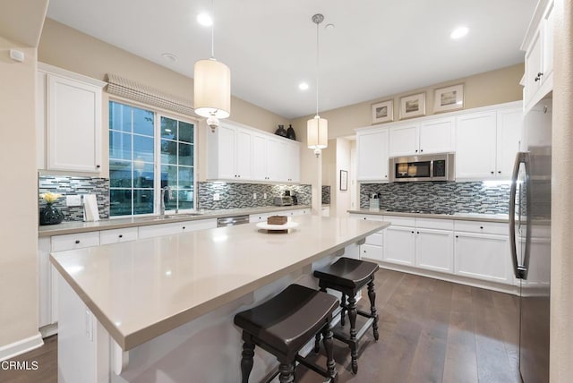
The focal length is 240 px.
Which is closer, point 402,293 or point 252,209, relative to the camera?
point 402,293

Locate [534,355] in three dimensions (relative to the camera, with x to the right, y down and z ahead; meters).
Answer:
(1.36, 0.90, 1.29)

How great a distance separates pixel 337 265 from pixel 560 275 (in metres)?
1.23

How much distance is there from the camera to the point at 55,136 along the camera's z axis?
2229 mm

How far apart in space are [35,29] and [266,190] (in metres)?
3.80

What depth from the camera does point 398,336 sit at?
204cm

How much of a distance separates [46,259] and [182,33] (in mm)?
2496

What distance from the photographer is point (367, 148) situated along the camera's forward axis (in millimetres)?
4191

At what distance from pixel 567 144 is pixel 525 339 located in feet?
4.15

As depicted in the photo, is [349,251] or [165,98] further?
[165,98]

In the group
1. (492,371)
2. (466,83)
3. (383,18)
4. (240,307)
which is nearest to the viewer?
(240,307)

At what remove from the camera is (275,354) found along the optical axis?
1029 millimetres

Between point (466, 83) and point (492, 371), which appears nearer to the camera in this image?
point (492, 371)

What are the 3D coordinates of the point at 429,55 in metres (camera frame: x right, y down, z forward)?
(1.78, -1.69, 2.94)

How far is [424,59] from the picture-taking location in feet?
9.90

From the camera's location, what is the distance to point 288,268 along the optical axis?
1.01 meters

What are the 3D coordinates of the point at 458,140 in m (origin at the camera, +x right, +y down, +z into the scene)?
(2.48, -0.74, 3.38)

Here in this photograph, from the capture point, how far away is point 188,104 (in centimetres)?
349

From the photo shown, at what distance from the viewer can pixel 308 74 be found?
11.3ft

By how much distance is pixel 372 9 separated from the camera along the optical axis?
7.13 ft

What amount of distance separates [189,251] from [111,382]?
1.81ft

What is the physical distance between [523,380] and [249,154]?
3.92 meters

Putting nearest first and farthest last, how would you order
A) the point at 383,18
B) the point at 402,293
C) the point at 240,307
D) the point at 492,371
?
the point at 240,307, the point at 492,371, the point at 383,18, the point at 402,293
